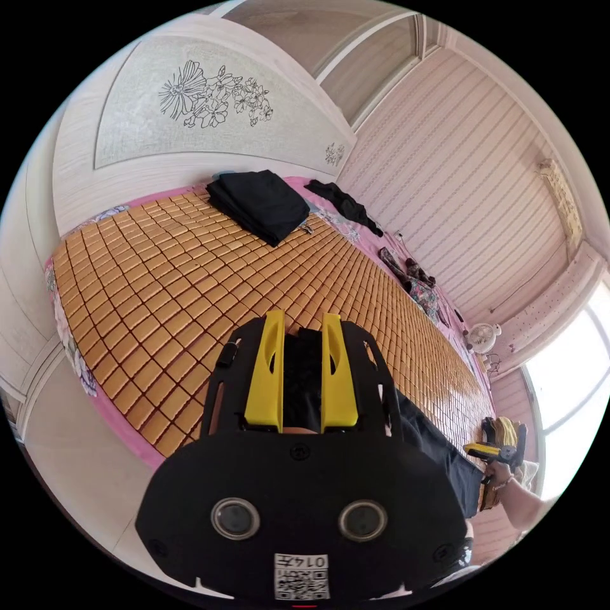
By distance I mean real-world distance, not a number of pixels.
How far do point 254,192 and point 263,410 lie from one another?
1.675 feet

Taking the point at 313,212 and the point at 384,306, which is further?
the point at 313,212

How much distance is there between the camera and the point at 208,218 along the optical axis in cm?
35.0

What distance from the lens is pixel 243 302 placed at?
0.939ft

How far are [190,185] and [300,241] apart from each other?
1.262ft

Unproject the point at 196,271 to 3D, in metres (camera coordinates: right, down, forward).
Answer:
(-0.187, -0.066, 0.263)

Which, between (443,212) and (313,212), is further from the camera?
(443,212)

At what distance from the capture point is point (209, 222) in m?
0.343

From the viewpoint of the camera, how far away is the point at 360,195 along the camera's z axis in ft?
4.885

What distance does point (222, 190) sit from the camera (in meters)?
0.360

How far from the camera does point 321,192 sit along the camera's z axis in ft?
3.188

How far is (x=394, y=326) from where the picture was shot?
0.503 metres

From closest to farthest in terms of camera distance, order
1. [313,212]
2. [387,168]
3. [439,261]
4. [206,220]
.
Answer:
[206,220], [313,212], [387,168], [439,261]

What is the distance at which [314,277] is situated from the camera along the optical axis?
430 mm

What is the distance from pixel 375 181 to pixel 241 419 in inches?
75.95

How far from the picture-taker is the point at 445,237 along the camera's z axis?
4.467ft

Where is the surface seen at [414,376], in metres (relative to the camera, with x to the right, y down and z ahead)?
(0.300, 0.183, 0.428)

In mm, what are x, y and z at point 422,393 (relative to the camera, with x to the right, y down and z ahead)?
(321, 229, 409)

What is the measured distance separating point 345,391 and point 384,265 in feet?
2.751

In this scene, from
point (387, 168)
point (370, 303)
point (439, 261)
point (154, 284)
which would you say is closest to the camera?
point (154, 284)

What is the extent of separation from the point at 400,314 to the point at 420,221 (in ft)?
4.653

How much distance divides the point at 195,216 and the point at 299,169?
79.5 cm

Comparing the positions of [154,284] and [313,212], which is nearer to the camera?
[154,284]
